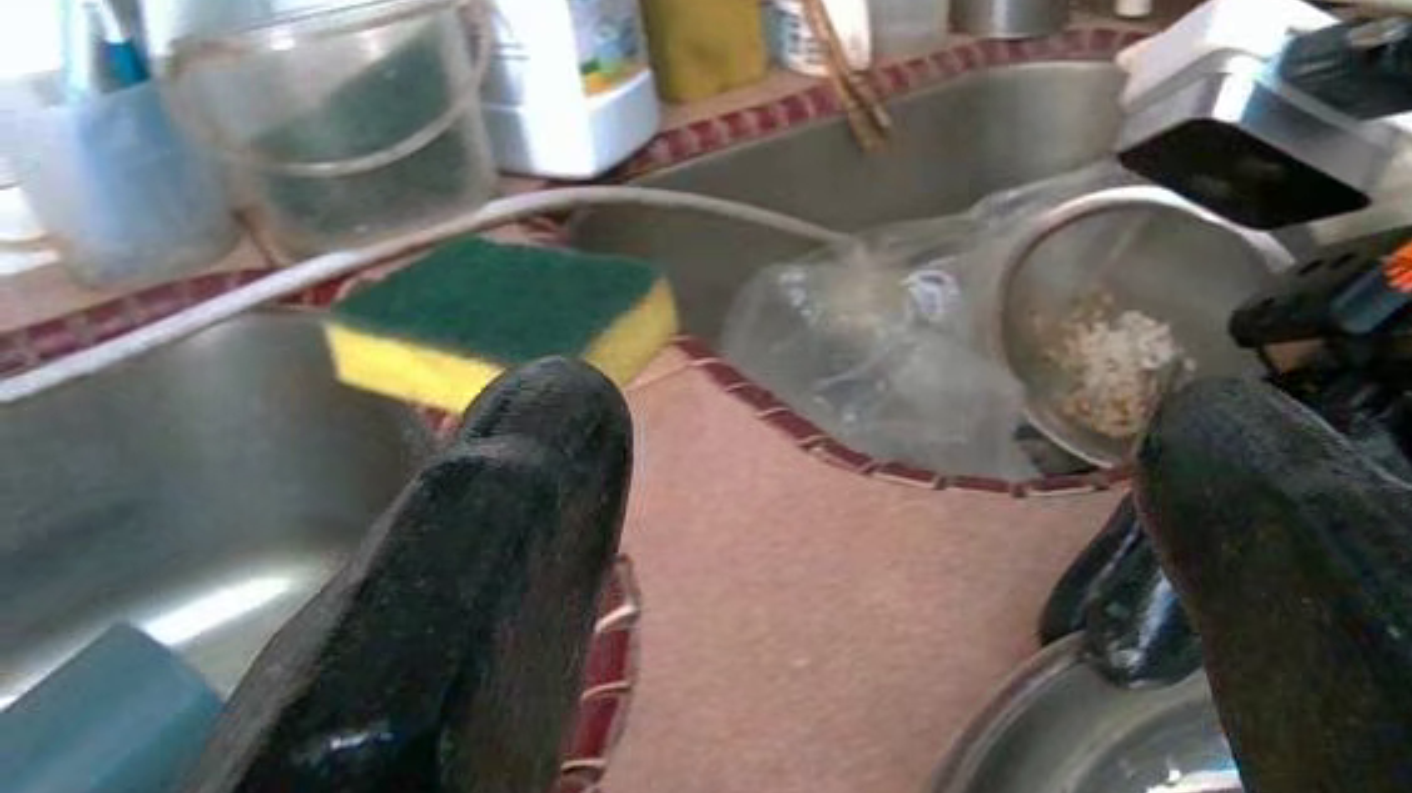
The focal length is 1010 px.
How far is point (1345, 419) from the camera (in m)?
0.19
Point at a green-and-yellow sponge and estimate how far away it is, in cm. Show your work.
Location: (476, 308)
Endpoints: (331, 347), (669, 290)
Span in the image = √((669 − 331)² + (347 − 290)²) = 343 px
Actual span ≈ 11.1 cm
Distance from the camera = focal length × actual span ÷ span in the image = 1010 × 11.1 ÷ 343 = 32.7 cm
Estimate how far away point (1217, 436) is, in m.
0.09
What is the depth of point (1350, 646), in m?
0.07
